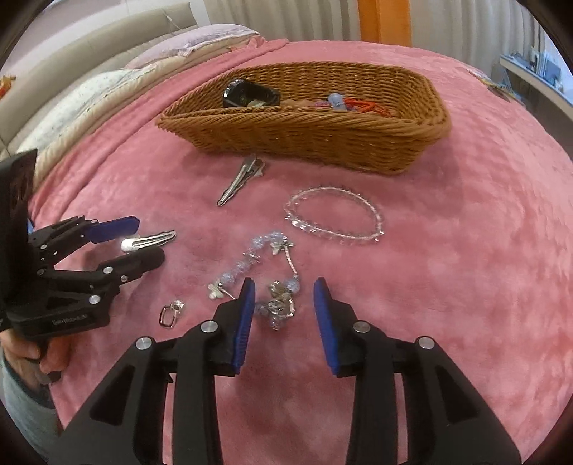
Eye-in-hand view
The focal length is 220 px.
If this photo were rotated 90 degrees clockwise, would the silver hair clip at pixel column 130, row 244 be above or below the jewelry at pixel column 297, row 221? above
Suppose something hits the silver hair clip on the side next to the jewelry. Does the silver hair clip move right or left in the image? left
